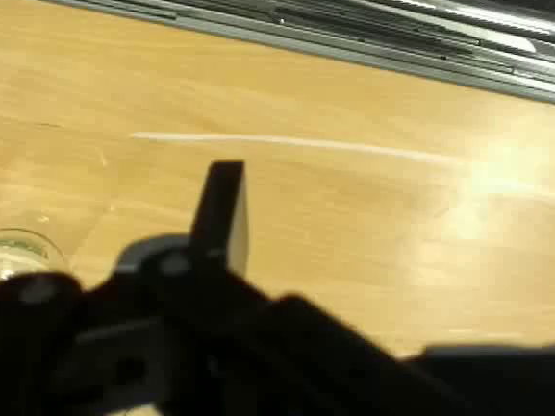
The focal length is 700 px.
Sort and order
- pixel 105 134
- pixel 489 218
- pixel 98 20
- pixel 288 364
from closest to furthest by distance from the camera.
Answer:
pixel 288 364, pixel 98 20, pixel 105 134, pixel 489 218

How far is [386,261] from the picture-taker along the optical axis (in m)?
0.52

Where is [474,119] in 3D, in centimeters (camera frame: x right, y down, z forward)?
(14.0, -6.3, 48.5)

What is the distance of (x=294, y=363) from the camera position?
0.290ft

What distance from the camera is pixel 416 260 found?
52.3cm

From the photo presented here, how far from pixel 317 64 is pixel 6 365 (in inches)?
14.99

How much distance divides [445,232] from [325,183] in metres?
0.10

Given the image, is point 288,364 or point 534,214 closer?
point 288,364

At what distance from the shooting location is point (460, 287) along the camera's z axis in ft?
1.76

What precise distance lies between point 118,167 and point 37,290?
35.8 centimetres

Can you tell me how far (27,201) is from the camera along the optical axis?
46.2cm

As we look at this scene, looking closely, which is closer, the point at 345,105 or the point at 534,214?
the point at 345,105

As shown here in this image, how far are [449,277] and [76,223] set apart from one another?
10.69 inches

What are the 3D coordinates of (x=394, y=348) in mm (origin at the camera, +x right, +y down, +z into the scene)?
(92, 108, 550)

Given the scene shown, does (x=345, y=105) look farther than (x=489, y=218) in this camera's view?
No

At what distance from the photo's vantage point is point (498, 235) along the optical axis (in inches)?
20.70

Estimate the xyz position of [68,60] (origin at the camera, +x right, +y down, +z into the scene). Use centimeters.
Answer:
(-12.6, -9.0, 43.2)

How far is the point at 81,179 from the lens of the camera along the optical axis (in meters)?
0.46

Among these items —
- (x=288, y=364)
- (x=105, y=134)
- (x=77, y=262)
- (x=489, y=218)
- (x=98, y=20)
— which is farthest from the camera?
(x=489, y=218)

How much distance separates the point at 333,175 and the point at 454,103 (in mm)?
99

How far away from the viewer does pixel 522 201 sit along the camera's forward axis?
0.52 metres

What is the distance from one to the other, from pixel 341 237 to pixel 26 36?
245mm

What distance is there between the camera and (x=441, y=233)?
51.7 cm
